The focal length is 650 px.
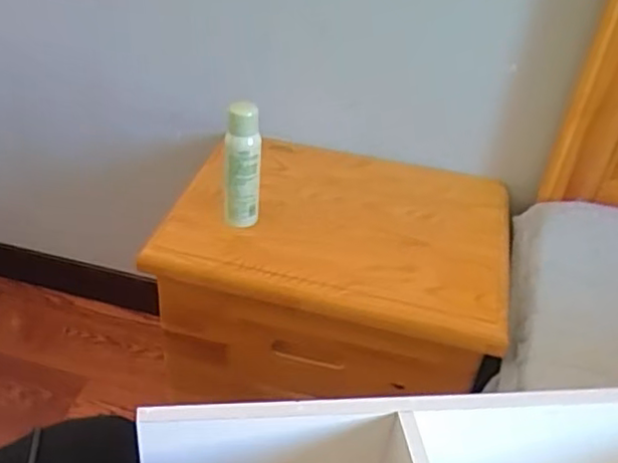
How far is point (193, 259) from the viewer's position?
2.547 feet

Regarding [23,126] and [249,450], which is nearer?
[249,450]

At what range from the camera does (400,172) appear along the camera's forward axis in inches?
38.09

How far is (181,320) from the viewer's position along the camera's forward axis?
0.828 m

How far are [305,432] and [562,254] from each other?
492 mm

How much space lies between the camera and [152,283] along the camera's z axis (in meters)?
1.249

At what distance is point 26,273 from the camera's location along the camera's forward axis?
1313 mm

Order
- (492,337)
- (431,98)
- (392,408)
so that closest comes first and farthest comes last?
1. (392,408)
2. (492,337)
3. (431,98)

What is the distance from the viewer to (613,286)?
31.32 inches

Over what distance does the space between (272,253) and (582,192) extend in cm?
42.7

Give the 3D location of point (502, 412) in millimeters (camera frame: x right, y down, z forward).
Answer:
(140, 132, 485)

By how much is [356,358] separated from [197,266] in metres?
0.222

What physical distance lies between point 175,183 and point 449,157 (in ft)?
1.771

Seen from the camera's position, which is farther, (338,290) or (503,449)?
(338,290)

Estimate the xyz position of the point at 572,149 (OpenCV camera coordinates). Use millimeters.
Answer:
(338, -106, 877)

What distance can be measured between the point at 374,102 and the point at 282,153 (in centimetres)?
15.8

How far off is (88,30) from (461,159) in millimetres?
662

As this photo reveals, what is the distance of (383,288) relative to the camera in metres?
0.762

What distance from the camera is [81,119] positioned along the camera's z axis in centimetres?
126.0

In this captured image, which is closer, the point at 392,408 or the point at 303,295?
the point at 392,408

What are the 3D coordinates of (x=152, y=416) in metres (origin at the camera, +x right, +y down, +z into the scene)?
(-0.109, 0.128, 0.441)

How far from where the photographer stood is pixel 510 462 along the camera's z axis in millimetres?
530

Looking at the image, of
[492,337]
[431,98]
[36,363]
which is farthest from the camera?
[36,363]
